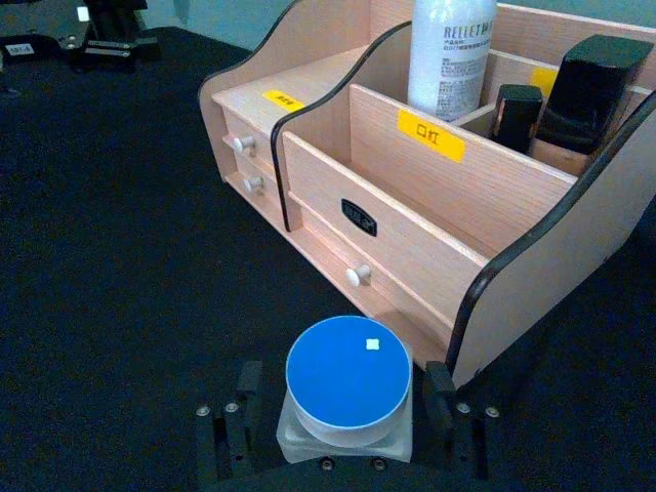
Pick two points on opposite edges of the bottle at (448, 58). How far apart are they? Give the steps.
True size ~ 4.2 cm
Opposite edges: (411, 56), (486, 61)
Size in pixels = sqrt((486 - 411)**2 + (61 - 56)**2) = 75 px
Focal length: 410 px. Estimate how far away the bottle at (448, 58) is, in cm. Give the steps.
Distance from the camera = focal length * true size / size in pixels = 410 * 4.2 / 75 = 23.0 cm
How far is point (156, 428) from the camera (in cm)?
21.9
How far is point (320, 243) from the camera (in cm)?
30.4
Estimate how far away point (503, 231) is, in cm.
21.9
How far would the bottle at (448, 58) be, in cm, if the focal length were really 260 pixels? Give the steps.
Distance from the camera = focal length * true size / size in pixels = 260 * 4.2 / 75 = 14.6 cm
